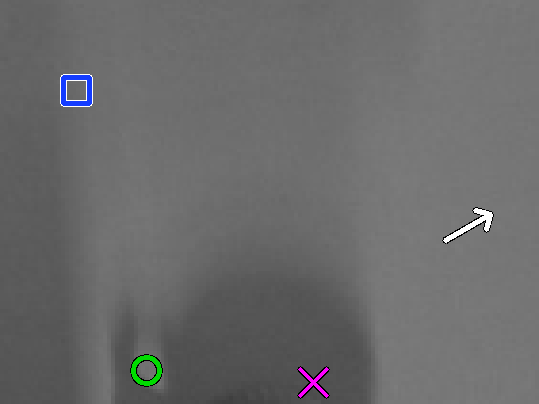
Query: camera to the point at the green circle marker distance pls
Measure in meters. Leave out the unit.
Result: 0.361
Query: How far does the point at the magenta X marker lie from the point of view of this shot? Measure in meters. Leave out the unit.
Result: 0.368
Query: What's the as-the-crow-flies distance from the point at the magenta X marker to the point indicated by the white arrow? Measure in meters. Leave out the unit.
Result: 0.099
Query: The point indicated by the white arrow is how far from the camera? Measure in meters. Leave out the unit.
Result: 0.370
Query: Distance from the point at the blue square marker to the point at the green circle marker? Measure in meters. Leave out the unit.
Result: 0.119
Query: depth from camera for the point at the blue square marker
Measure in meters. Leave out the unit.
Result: 0.350
